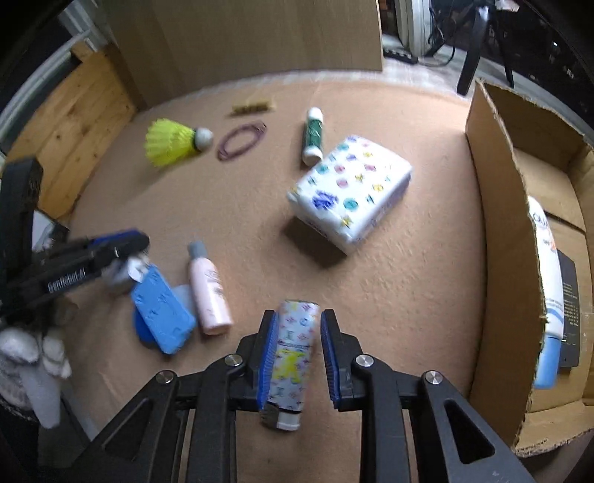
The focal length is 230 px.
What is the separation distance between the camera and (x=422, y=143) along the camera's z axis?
164mm

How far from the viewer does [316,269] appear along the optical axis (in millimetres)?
150

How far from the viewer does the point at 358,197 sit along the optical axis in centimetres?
12.9

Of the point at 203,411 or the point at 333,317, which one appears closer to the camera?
the point at 203,411

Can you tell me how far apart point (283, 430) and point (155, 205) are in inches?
10.07

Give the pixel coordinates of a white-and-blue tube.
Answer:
(547, 297)

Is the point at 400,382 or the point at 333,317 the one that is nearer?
the point at 400,382

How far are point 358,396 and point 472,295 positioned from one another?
109 mm

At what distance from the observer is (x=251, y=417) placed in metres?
0.123

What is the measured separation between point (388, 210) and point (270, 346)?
0.116 metres

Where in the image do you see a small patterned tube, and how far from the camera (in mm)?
[293,360], 123 mm

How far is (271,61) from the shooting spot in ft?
0.862

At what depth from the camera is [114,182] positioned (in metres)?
0.293

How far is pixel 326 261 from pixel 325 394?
85mm

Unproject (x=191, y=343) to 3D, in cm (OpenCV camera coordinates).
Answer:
(-8.2, 6.5, 15.3)

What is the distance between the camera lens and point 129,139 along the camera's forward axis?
1.178 feet

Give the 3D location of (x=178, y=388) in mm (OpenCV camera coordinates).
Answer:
(-43, 47, 64)

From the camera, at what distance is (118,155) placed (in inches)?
13.45

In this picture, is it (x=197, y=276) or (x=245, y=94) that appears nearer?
(x=197, y=276)
